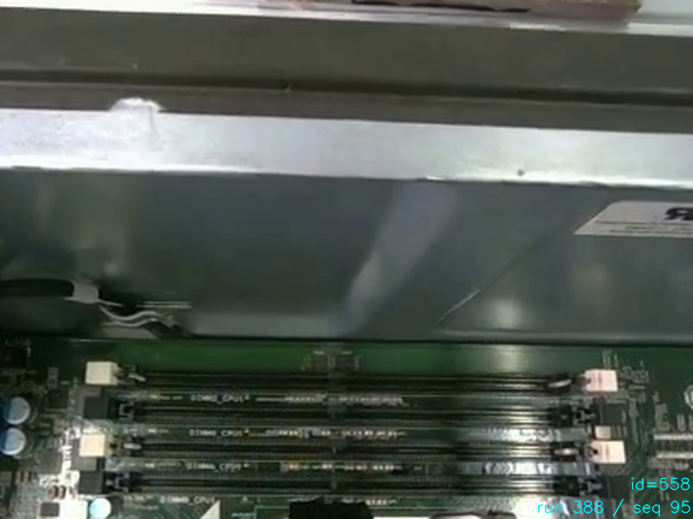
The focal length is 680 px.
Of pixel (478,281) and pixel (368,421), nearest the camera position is pixel (478,281).
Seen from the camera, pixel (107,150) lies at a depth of 72 millimetres.
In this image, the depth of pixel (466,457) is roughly 216 millimetres.
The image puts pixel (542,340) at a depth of 223 millimetres.
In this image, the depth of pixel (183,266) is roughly 156 millimetres.
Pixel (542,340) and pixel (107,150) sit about 179 millimetres from each other.
